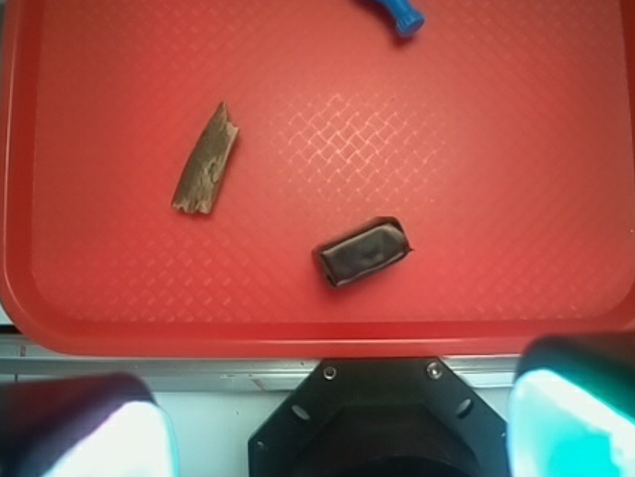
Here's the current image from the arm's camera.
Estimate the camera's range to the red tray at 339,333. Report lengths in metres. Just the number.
0.269
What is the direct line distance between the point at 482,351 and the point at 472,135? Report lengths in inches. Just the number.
5.0
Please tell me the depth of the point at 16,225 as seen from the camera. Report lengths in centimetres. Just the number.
27.7
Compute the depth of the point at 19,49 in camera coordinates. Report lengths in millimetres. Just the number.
281
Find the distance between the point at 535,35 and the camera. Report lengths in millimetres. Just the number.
281
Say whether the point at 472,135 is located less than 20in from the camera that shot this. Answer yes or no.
yes
